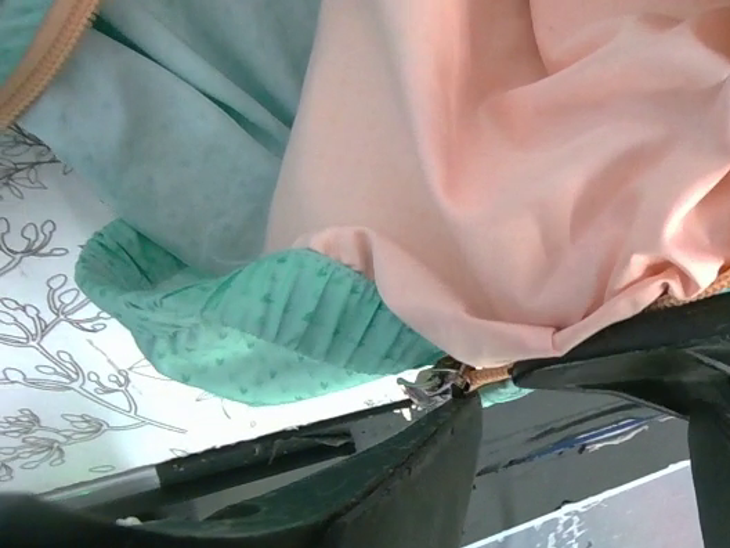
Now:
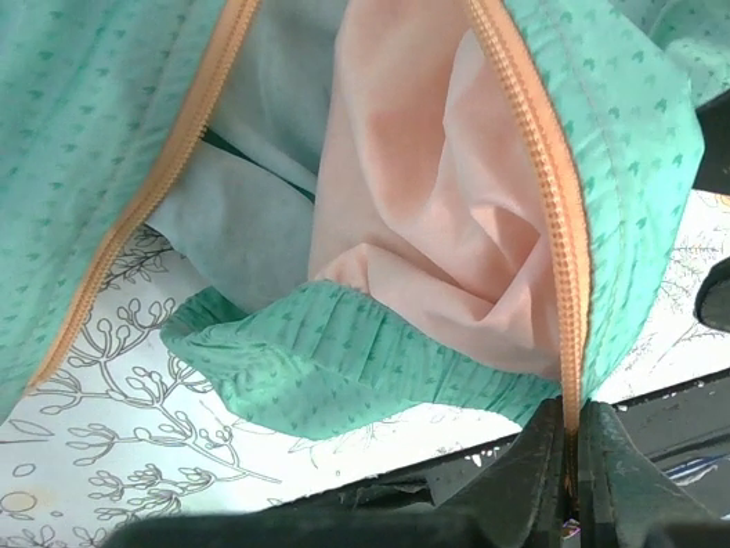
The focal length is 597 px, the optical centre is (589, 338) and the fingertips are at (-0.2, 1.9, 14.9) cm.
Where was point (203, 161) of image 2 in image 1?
[93, 50]
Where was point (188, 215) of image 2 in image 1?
[76, 118]
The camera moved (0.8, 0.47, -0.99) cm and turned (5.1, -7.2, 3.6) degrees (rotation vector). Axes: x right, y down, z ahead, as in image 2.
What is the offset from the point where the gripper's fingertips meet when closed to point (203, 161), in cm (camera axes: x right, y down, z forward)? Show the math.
Same point in image 1: (93, 50)
Lens distortion: small
Corrected for the turn = (93, 50) rotated by (-5.1, 7.2, -3.6) degrees = (209, 160)
Disparity in x = 209 - 203 = 6 px, too small to triangulate
Depth: about 17.3 cm
Right of the camera = (x - centre x) * depth / focal length = (203 - 589) * 17.3 / 597 = -11.2 cm
Down from the camera = (y - centre y) * depth / focal length = (161 - 338) * 17.3 / 597 = -5.1 cm
From the fingertips = (right, down, depth) - fingertips = (-11.2, -5.1, 17.3) - (-0.2, 1.9, 14.9) = (-11.0, -7.0, 2.4) cm
Between the fingers? no
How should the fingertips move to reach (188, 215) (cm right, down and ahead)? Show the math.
Same point in image 1: (76, 118)
Lens distortion: small
Corrected for the turn = (76, 118) rotated by (-5.1, 7.2, -3.6) degrees = (195, 220)
Disparity in x = 195 - 188 = 7 px, too small to triangulate
Depth: about 17.7 cm
Right of the camera = (x - centre x) * depth / focal length = (188 - 589) * 17.7 / 597 = -11.9 cm
Down from the camera = (y - centre y) * depth / focal length = (215 - 338) * 17.7 / 597 = -3.6 cm
From the fingertips = (right, down, depth) - fingertips = (-11.9, -3.6, 17.7) - (-0.2, 1.9, 14.9) = (-11.7, -5.5, 2.8) cm
Between the fingers? no
